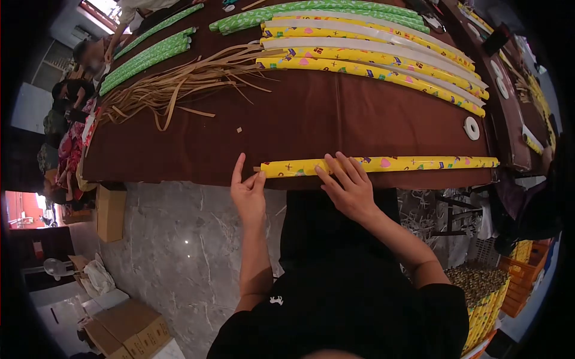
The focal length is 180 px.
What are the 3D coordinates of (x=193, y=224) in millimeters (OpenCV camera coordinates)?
(-715, 343, 1249)

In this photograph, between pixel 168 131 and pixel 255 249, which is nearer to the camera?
pixel 255 249

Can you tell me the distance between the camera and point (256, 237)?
0.337 m

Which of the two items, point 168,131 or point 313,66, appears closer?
point 313,66

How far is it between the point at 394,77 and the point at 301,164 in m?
0.314

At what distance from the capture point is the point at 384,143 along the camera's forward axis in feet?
1.171

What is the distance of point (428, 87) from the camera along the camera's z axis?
31.7 cm

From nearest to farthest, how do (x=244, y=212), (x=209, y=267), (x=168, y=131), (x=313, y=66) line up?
(x=244, y=212) < (x=313, y=66) < (x=168, y=131) < (x=209, y=267)

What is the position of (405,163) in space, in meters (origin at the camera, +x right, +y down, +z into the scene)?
(0.243, -0.035, 0.320)

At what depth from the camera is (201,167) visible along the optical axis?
40.9 cm

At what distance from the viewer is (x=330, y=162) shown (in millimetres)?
335

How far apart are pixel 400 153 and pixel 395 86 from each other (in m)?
0.184

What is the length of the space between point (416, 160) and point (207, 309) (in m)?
1.749

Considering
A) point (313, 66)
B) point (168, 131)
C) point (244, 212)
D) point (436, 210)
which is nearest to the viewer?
point (244, 212)

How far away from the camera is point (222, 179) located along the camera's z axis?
403 millimetres

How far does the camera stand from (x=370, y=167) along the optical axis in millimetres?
329

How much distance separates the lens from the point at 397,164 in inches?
12.72

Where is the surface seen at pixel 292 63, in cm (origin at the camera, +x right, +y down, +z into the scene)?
(1.2, -27.5, 36.9)

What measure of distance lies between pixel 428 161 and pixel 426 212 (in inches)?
39.66

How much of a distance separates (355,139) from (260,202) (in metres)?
0.232

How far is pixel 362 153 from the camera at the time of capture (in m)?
0.358

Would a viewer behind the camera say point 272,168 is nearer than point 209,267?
Yes

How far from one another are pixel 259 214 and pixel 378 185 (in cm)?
25.4
